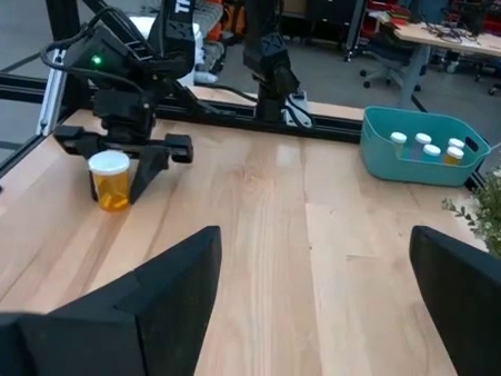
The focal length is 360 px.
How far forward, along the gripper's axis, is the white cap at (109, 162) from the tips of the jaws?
About 31.8 centimetres along the axis.
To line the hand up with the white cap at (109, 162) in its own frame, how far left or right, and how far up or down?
It's 21.9 centimetres left and 8.0 centimetres down in the gripper's frame.
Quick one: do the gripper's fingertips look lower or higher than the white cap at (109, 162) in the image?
In the image, the gripper's fingertips appear lower than the white cap at (109, 162).
